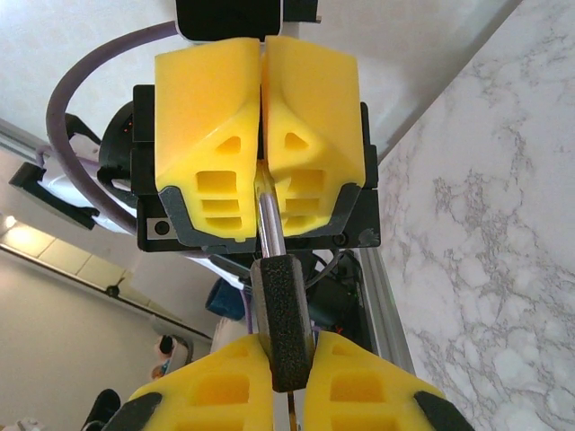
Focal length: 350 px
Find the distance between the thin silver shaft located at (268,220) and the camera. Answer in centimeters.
8.5 cm
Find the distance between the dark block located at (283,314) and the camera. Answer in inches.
3.0 in
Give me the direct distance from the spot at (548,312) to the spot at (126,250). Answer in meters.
2.148 m
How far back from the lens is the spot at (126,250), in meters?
2.070 m
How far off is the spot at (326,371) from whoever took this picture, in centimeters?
7.1 cm
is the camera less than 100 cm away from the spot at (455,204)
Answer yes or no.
yes
